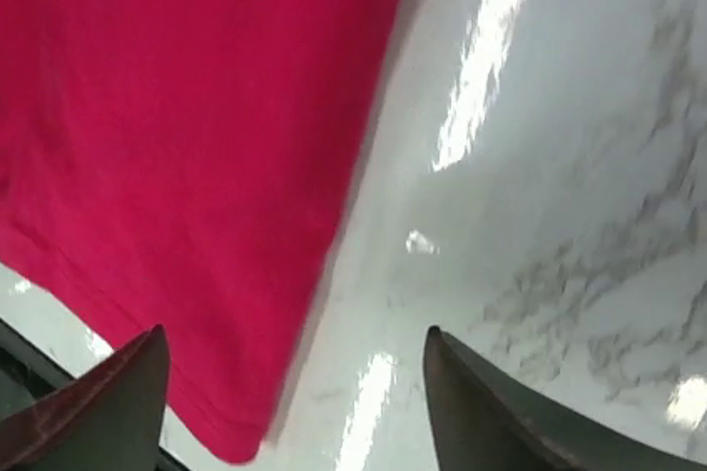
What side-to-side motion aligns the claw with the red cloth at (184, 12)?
Left by 1.2 inches.
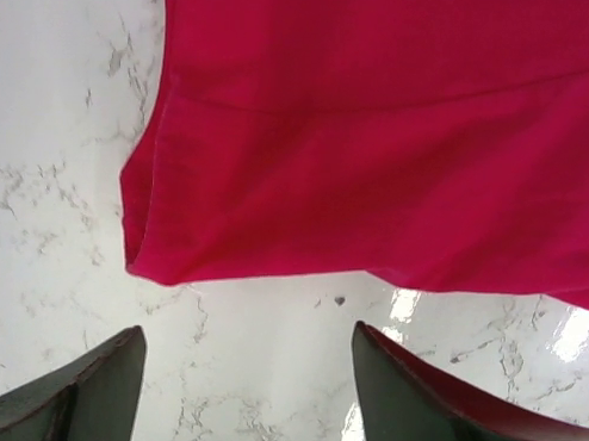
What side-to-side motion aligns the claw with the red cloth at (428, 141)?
Right by 3.0 inches.
